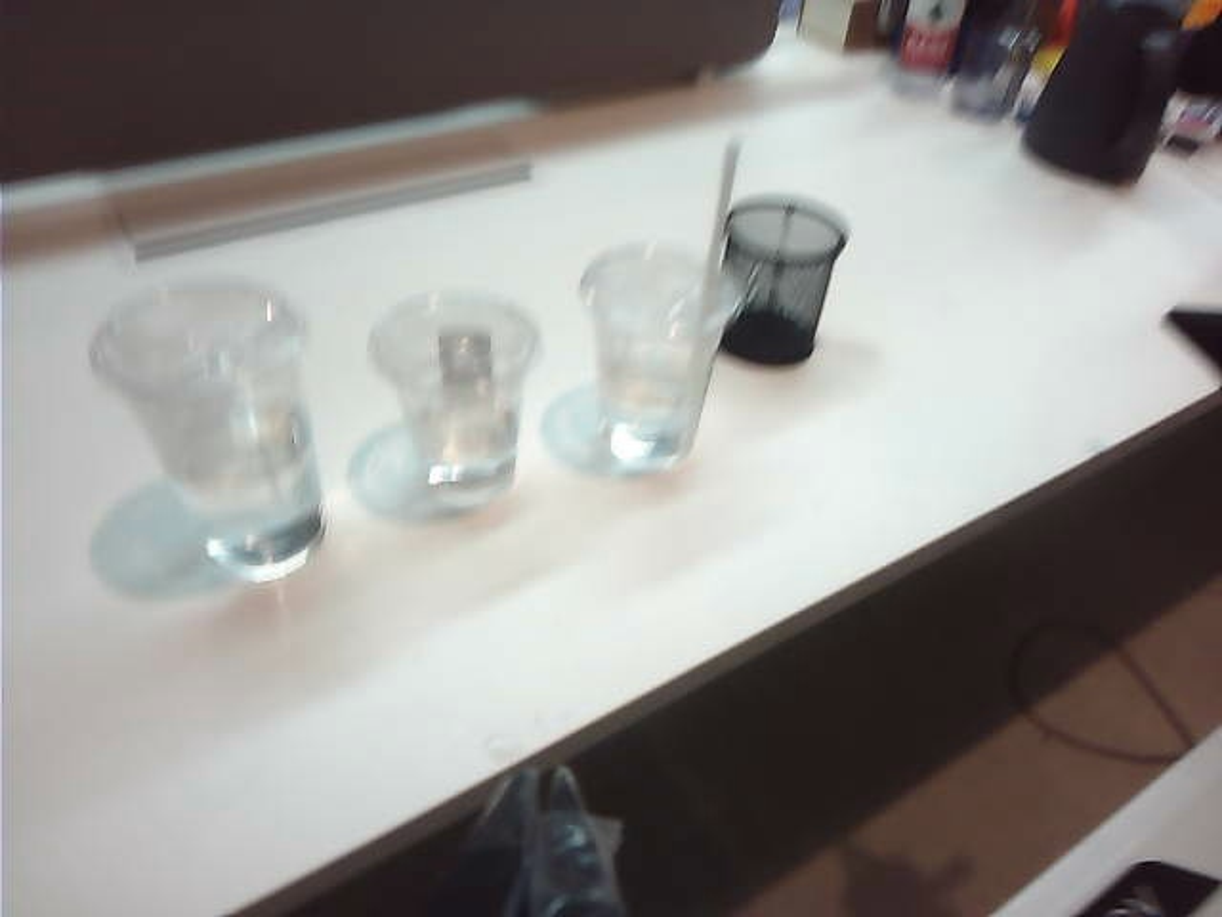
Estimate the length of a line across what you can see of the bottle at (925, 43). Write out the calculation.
Actual size ≈ 6.5 cm
Edge pixels: (902, 38), (954, 51)
Size in the image = √((954 − 902)² + (51 − 38)²) = 54 px
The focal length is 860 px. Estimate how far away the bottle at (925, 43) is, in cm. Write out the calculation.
Depth = focal length × actual size / size in the image = 860 × 6.5 / 54 = 103.5 cm
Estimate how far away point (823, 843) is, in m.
1.167
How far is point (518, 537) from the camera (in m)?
0.525
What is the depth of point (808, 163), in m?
0.949
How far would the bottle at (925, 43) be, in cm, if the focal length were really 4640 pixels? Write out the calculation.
Depth = focal length × actual size / size in the image = 4640 × 6.5 / 54 = 558.5 cm
